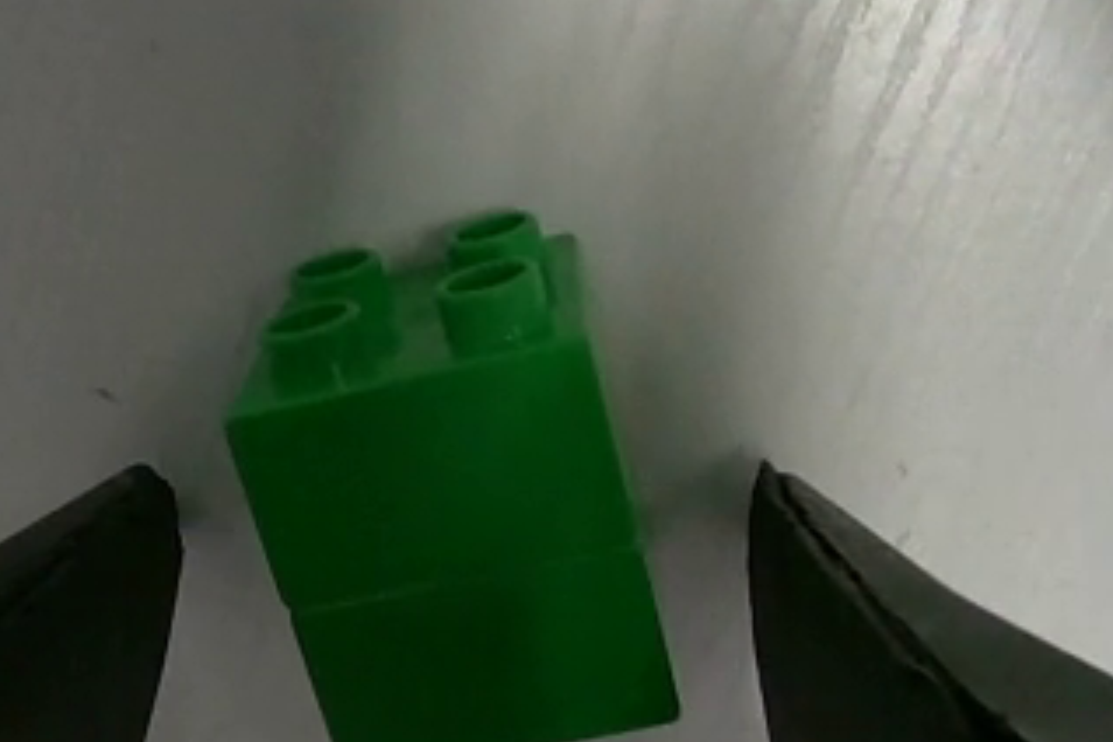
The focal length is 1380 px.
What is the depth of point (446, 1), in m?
0.132
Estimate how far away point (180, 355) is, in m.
0.146
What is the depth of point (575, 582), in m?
0.119
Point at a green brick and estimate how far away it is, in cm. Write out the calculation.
Pixel: (418, 421)
Endpoints: (261, 536), (616, 458)
Size in the image = √((616 − 261)² + (536 − 458)²) = 363 px
Physical size ≈ 3.1 cm
Depth = focal length × physical size / size in the image = 1380 × 3.1 / 363 = 11.8 cm
